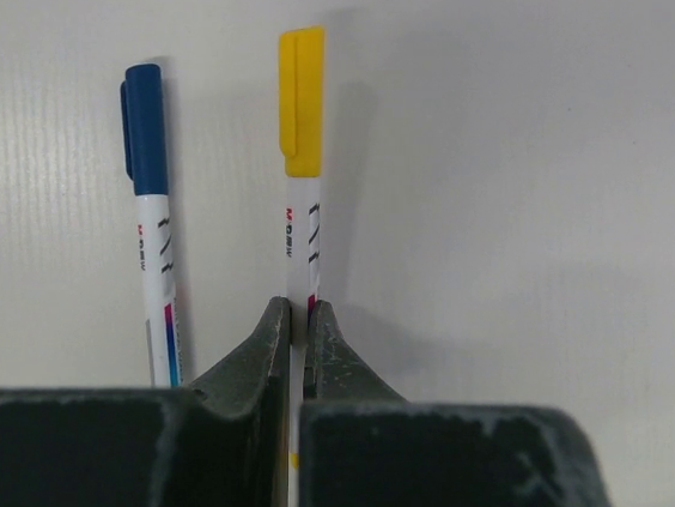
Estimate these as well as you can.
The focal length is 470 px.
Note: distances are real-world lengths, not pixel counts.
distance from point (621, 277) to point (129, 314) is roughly 18.1 cm
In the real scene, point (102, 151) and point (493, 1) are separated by 15.0 cm, point to point.
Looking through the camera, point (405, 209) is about 16.9 cm away.
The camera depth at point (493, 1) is 17.2 cm.
